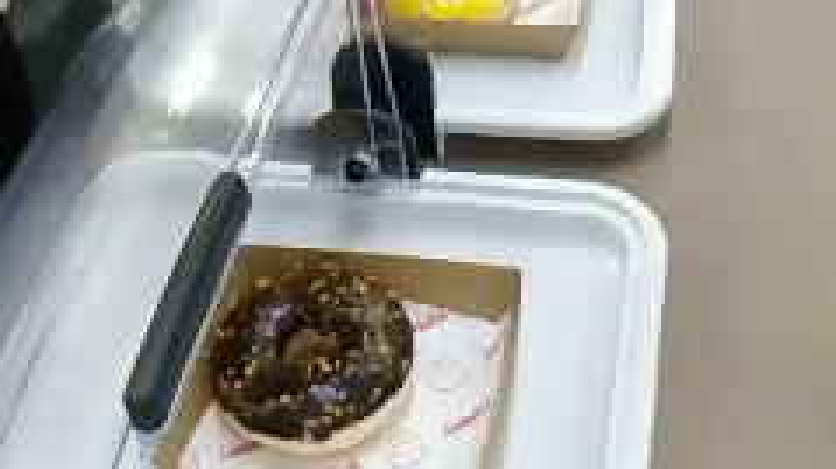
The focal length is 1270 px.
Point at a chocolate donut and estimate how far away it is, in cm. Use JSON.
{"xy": [313, 351], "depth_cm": 55.7}
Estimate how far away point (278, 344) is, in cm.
56.0
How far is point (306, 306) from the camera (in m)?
0.57
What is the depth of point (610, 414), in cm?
57.7
